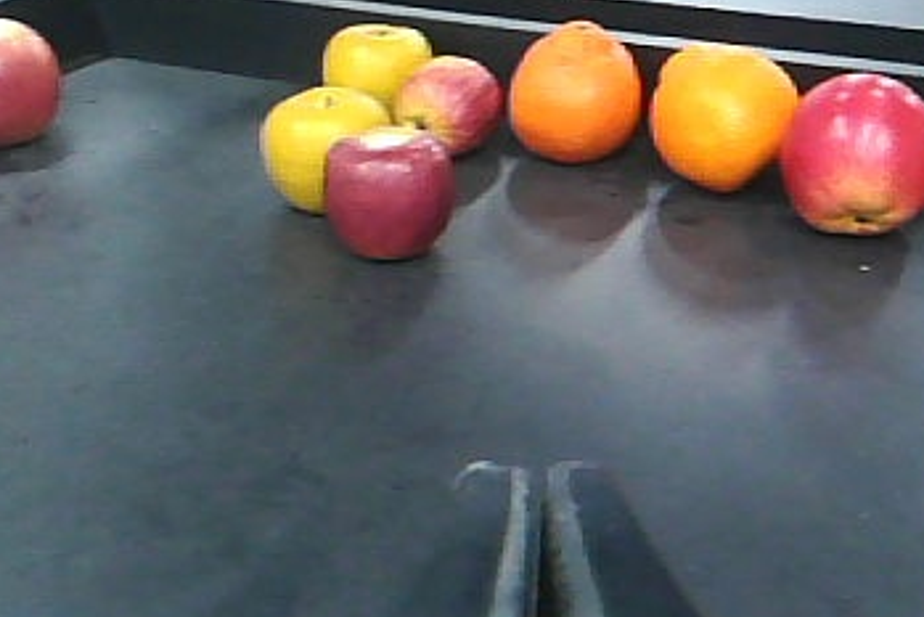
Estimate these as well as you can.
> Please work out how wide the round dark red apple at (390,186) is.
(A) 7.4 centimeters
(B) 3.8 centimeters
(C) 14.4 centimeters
(A) 7.4 centimeters
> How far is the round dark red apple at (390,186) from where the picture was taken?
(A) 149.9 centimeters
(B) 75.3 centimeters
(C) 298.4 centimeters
(B) 75.3 centimeters
